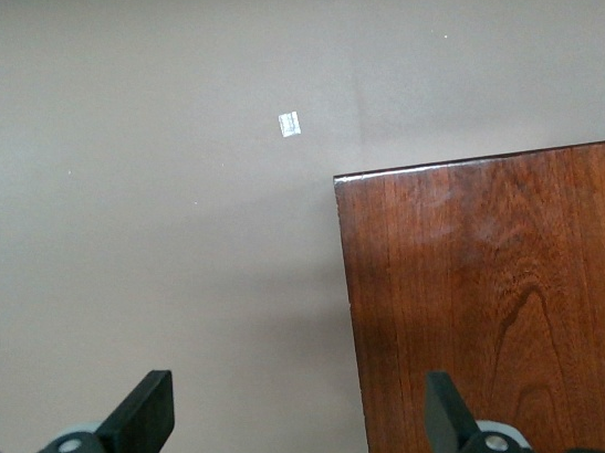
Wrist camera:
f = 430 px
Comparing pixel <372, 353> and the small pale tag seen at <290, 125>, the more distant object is the small pale tag seen at <290, 125>.
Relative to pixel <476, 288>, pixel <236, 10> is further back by 19.4 centimetres.
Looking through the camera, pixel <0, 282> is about 63.7 centimetres away.
